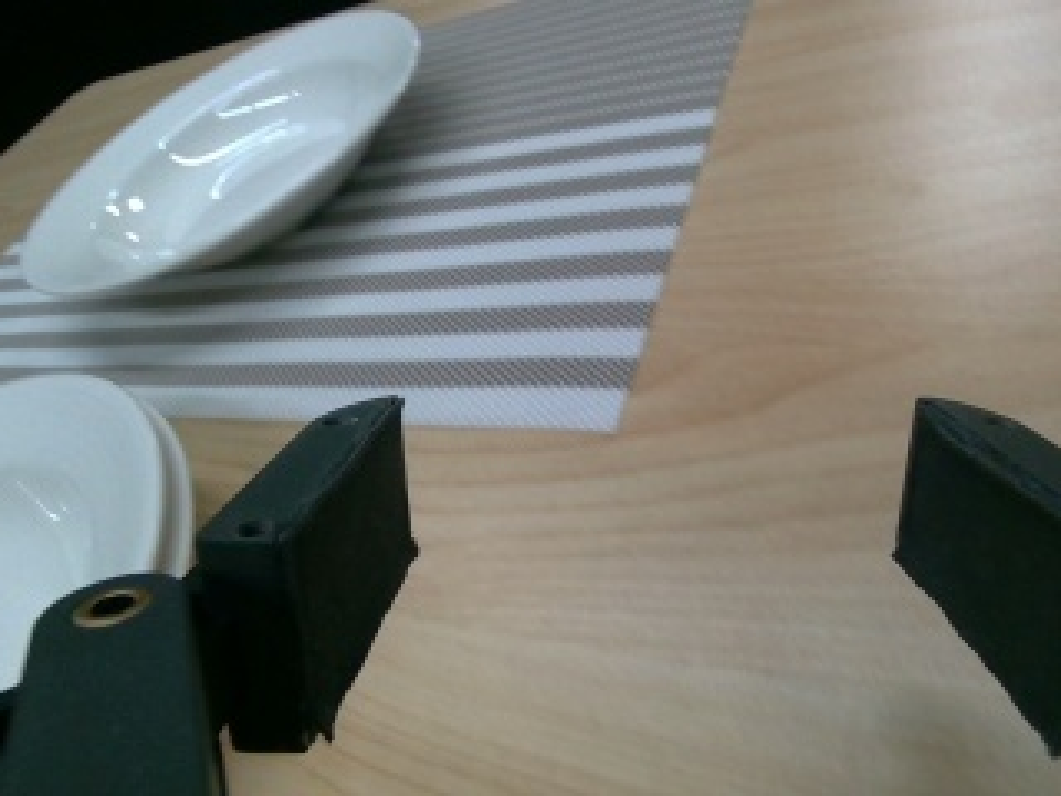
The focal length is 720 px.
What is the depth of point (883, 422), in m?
0.17
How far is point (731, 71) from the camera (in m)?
0.28
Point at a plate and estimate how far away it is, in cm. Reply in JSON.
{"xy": [233, 157], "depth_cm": 38.8}
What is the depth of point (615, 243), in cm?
24.3
